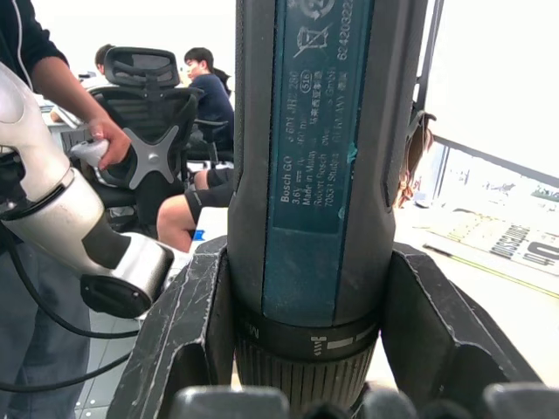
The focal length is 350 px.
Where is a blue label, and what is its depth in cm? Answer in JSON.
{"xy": [323, 34], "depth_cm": 5.7}
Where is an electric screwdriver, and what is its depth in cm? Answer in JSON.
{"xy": [327, 67], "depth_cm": 5.8}
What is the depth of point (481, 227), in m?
0.61
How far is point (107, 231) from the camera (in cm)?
29.9
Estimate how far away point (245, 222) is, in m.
0.07
